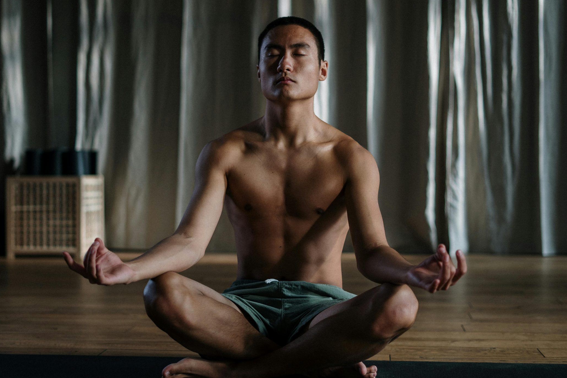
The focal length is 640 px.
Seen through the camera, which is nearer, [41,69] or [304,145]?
[304,145]

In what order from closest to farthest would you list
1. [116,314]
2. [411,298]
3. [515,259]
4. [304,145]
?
1. [411,298]
2. [304,145]
3. [116,314]
4. [515,259]

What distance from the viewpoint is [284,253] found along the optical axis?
4.98 feet

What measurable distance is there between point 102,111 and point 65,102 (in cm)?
28

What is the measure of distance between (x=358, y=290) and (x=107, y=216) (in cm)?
191

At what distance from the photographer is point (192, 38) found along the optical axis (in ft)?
12.7

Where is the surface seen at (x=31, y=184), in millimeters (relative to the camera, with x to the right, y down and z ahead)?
(-1448, -28, 3662)

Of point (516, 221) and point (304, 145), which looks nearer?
point (304, 145)

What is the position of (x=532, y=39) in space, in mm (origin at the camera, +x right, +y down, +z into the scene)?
(1411, -851, 3677)

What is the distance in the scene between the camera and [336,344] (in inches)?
50.9

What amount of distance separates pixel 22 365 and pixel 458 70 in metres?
2.96

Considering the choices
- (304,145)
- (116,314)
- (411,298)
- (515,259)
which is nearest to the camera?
(411,298)

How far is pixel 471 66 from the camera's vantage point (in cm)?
373

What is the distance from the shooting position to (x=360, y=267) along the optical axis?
4.60 ft

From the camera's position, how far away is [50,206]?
142 inches

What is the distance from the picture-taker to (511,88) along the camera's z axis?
3698 millimetres

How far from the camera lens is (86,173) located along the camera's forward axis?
3.71 m

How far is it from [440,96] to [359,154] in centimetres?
241

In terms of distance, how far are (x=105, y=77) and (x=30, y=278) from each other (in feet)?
4.72

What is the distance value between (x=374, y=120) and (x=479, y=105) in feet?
1.97

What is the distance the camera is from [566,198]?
372 centimetres

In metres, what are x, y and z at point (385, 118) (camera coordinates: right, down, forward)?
(0.60, -0.42, 3.78)

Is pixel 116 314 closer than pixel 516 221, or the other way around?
pixel 116 314
